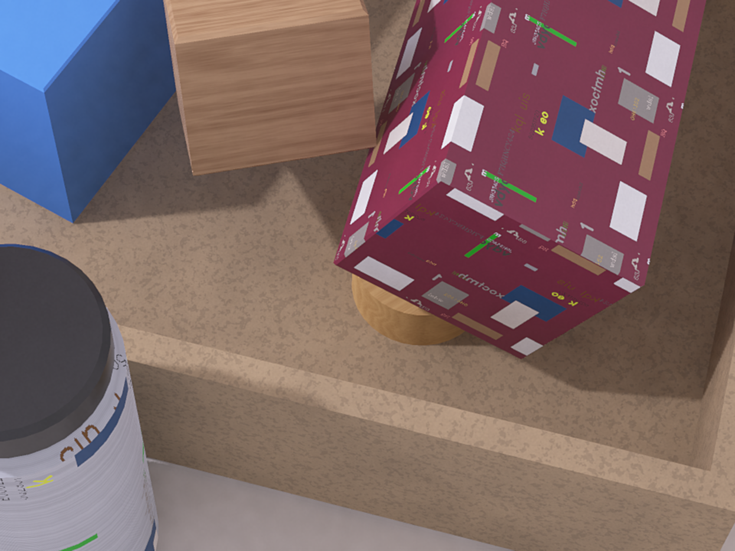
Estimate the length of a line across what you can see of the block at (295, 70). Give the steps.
Actual size ~ 6.3 cm
Edge pixels: (176, 88), (370, 60)
Size in pixels = sqrt((370 - 176)**2 + (88 - 60)**2) = 196 px
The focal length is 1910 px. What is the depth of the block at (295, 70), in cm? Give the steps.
Distance = focal length * actual size / size in pixels = 1910 * 6.3 / 196 = 61.4 cm
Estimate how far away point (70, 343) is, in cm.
50.6
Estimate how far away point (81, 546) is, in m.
0.564
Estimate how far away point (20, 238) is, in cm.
68.8
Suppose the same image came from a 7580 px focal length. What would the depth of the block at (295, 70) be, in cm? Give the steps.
Distance = focal length * actual size / size in pixels = 7580 * 6.3 / 196 = 243.6 cm
